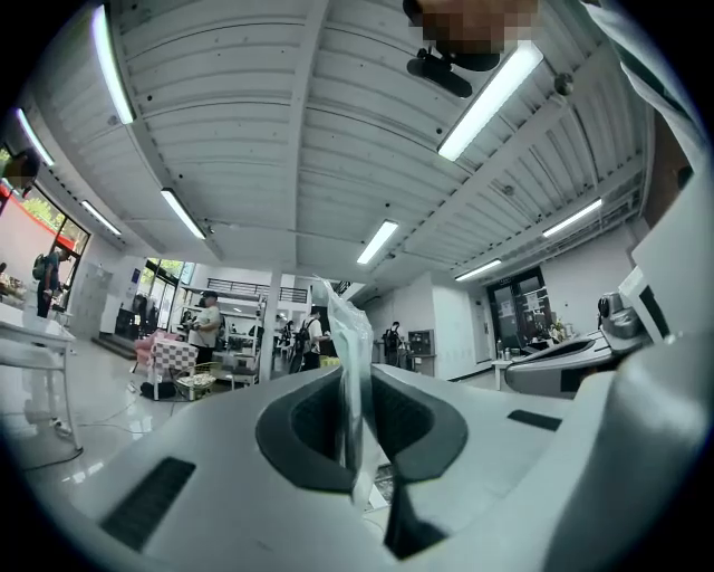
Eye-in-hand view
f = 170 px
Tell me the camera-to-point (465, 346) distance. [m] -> 3.72 metres
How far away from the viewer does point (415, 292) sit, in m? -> 4.34 metres
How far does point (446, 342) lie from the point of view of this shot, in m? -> 3.58 metres
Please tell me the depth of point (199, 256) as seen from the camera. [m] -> 3.20 metres
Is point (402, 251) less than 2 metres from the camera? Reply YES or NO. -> NO
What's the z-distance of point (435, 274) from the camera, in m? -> 4.06 metres
